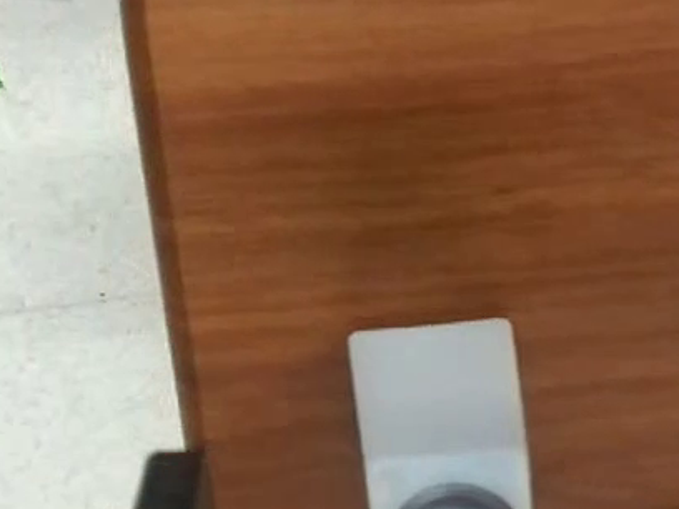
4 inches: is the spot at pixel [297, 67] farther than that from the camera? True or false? true
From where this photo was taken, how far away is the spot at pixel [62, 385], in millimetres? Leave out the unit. 1124
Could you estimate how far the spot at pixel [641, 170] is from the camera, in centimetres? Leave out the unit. 26.0
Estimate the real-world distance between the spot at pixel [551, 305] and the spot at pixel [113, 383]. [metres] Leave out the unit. 0.896
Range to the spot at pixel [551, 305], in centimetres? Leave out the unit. 26.9
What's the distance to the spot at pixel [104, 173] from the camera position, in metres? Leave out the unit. 1.063
